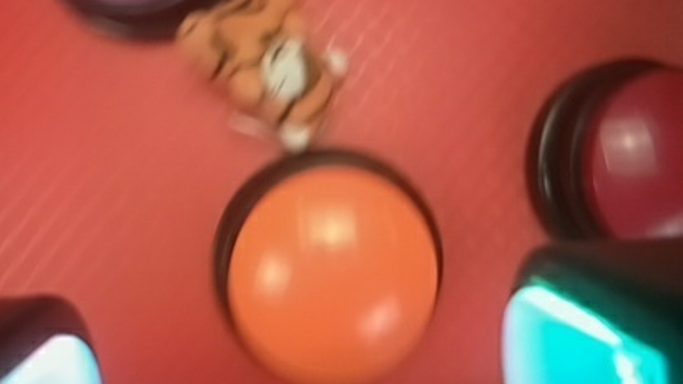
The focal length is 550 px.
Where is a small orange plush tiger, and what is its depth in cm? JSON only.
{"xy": [246, 44], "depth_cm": 19.2}
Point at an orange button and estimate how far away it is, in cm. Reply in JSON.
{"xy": [331, 278], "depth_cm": 17.8}
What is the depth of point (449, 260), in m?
0.22
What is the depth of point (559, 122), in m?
0.21
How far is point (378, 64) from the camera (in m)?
0.22
